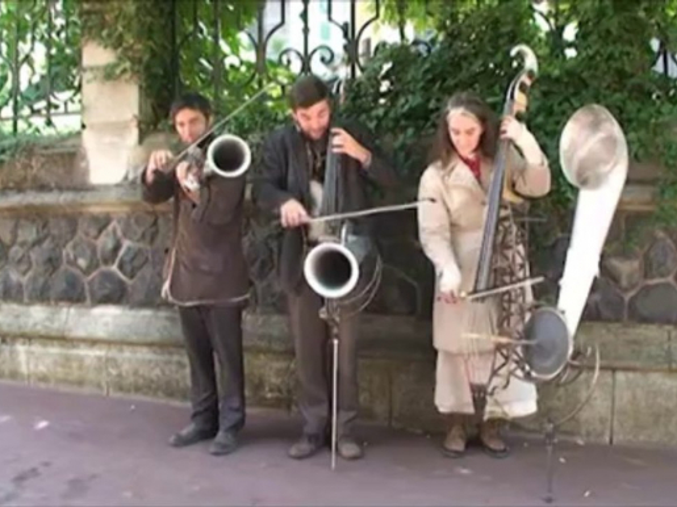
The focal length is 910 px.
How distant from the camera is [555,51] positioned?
5172mm

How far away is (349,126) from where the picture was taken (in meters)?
4.58

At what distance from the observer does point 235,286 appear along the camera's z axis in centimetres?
475

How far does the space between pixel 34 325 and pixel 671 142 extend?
428 centimetres

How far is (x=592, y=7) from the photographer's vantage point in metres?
4.94

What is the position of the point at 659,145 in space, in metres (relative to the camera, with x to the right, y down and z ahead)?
(1.67, -0.57, 4.72)

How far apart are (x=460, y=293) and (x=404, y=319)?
110 centimetres

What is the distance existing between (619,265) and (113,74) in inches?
134

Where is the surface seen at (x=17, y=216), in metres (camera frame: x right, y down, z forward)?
(-2.24, -0.26, 6.47)

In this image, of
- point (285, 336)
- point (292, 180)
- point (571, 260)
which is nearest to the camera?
point (571, 260)

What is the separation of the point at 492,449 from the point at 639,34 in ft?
7.78

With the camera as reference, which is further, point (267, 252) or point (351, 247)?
point (267, 252)

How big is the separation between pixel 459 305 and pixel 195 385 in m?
1.51

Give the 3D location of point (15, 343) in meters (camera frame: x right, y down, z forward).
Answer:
(-2.25, 0.63, 6.44)

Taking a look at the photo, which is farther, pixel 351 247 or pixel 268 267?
pixel 268 267

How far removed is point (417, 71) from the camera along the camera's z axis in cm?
529

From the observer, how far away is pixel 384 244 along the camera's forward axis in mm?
5295

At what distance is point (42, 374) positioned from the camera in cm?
632

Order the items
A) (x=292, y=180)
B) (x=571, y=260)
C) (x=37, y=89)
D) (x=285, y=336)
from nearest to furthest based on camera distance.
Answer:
(x=571, y=260) → (x=292, y=180) → (x=285, y=336) → (x=37, y=89)

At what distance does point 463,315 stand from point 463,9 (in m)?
1.96

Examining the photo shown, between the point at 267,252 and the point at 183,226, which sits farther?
the point at 267,252

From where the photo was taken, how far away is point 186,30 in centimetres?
615

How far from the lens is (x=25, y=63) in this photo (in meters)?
6.67
